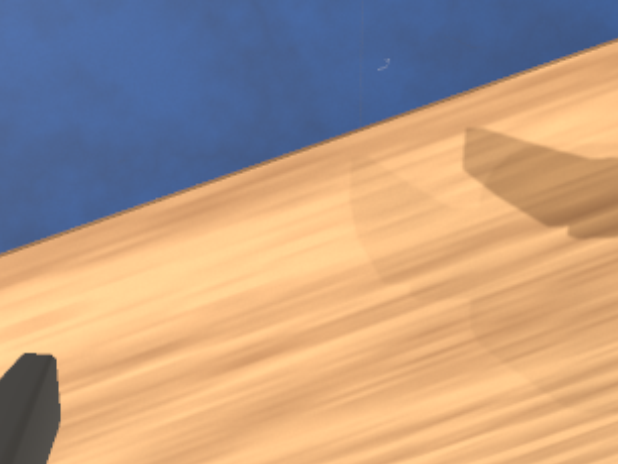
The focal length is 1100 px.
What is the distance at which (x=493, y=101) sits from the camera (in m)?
0.29

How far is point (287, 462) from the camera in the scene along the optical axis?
1.075ft

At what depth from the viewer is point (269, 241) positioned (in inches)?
11.73

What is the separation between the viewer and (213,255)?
0.973 feet

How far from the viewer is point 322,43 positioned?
0.28 meters

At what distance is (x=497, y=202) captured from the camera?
0.31 metres

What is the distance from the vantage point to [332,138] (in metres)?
0.29

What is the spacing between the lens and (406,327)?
1.038 ft

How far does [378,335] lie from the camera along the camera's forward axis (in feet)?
1.04
